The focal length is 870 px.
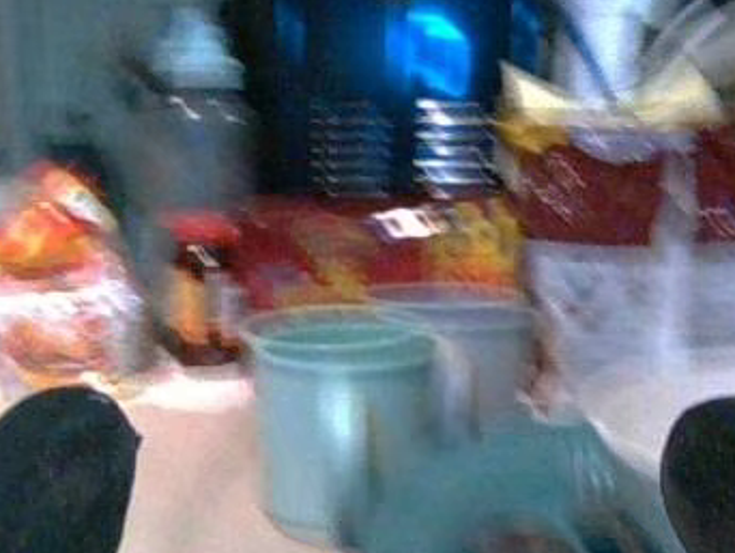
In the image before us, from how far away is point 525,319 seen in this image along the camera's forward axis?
0.42 m

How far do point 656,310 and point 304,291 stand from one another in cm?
21.0

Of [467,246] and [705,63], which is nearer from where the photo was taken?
[467,246]

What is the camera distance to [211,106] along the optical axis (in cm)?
67.0

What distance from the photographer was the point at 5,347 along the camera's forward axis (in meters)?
0.56

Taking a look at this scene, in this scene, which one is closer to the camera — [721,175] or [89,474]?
[89,474]

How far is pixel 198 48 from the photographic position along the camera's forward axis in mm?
669

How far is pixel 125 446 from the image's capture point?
3.75 inches

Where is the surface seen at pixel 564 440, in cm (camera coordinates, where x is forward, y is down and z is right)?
(38.1, 7.2, 8.6)

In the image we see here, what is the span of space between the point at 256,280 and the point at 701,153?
0.27 meters

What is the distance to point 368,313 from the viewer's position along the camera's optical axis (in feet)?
1.35

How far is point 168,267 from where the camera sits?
2.080 feet

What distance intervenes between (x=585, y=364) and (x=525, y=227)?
8.9 centimetres

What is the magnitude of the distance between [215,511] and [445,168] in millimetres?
424

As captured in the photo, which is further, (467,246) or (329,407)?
(467,246)

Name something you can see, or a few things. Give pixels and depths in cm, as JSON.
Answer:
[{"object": "grey mug", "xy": [497, 351], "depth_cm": 40.6}]

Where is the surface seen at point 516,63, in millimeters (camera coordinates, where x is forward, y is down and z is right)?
(721, -169, 119)

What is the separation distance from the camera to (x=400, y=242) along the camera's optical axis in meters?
0.54
